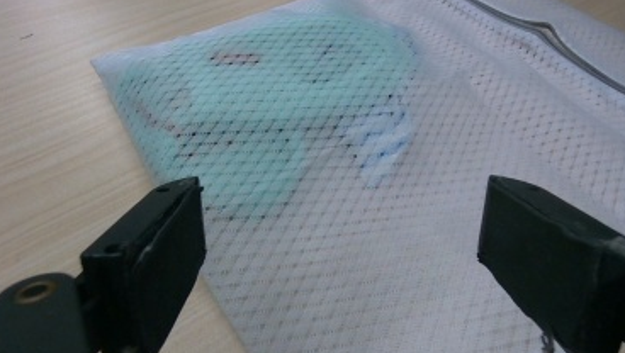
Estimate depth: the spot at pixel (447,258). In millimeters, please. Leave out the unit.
183
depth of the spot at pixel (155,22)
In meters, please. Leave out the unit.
0.287
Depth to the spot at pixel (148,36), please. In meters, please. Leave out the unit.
0.277
